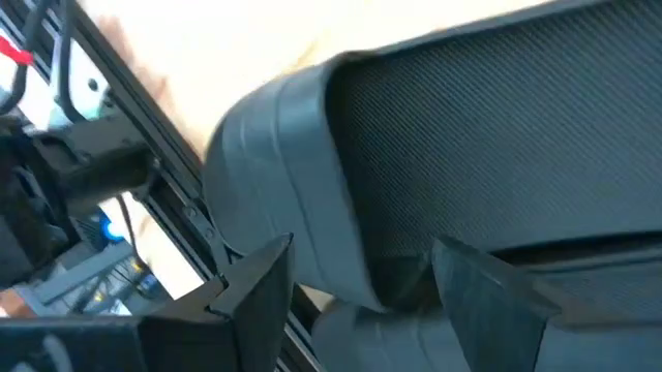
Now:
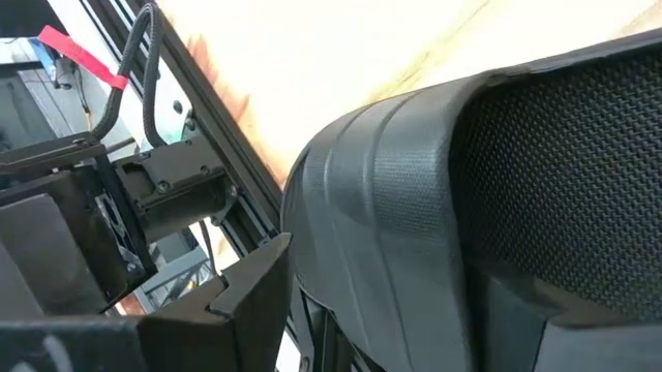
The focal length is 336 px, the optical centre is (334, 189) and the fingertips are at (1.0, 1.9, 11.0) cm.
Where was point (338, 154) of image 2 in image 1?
[250, 117]
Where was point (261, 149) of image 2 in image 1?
[180, 125]
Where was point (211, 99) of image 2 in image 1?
[128, 79]
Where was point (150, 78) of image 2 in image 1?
[63, 56]
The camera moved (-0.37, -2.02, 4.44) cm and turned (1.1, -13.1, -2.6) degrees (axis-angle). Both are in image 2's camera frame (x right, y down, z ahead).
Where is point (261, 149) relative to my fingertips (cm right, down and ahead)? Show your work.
In image 1: (180, 125)
Lens distortion: small
Corrected for the turn = (180, 125) rotated by (-1.1, 13.1, 2.6) degrees = (268, 131)
Parallax in y = 131 - 149 = -18 px
Pixels from centre = 131 - 189 = -58 px
Depth = (focal length · move down - pixels from centre · move ahead) / parallax = (336 · (-2.02) - (-58) · 4.44) / (-18) = (-678.72 - (-257.52)) / (-18) = -421.2 / (-18) = 23.4 cm
Right of the camera = (x - centre x) · depth / focal length = (261 - 334) · 23.4 / 336 = -5.1 cm
Down from the camera = (y - centre y) · depth / focal length = (149 - 189) · 23.4 / 336 = -2.8 cm
Offset = (right, down, depth) - fingertips = (-5.1, -2.8, 23.4) - (1.0, 1.9, 11.0) = (-6.1, -4.7, 12.4) cm
Between the fingers? no
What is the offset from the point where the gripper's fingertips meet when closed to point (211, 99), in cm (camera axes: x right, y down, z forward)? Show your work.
In image 1: (128, 79)
Lens distortion: small, but the parallax is too slight for a reliable depth
Estimated depth ≈ 24.0 cm
Right of the camera = (x - centre x) · depth / focal length = (211 - 334) · 24.0 / 336 = -8.8 cm
Down from the camera = (y - centre y) · depth / focal length = (99 - 189) · 24.0 / 336 = -6.4 cm
Offset = (right, down, depth) - fingertips = (-8.8, -6.4, 24.0) - (1.0, 1.9, 11.0) = (-9.8, -8.3, 13.0) cm
Between the fingers? no
